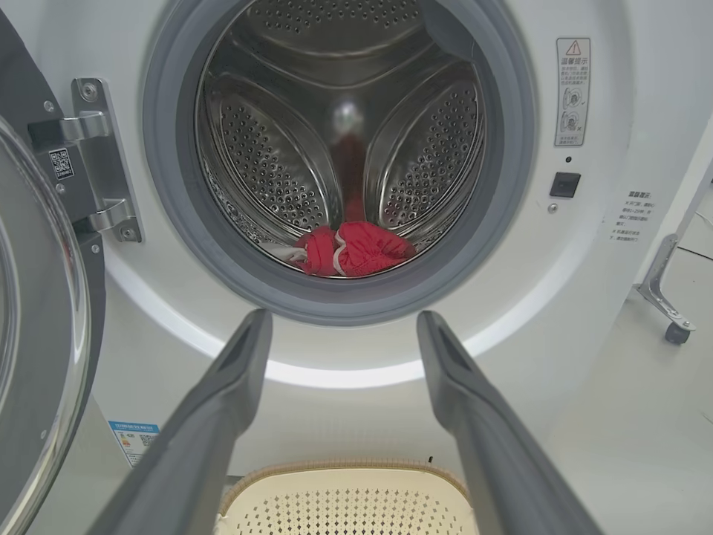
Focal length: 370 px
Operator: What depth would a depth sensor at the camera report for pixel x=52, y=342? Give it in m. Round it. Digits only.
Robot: 0.22
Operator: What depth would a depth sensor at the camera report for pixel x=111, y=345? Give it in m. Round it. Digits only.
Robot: 0.38
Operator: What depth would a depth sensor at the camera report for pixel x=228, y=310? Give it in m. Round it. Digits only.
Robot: 0.38
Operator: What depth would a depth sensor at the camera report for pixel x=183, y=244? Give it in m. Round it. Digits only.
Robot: 0.34
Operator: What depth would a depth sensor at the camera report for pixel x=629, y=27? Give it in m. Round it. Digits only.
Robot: 0.24
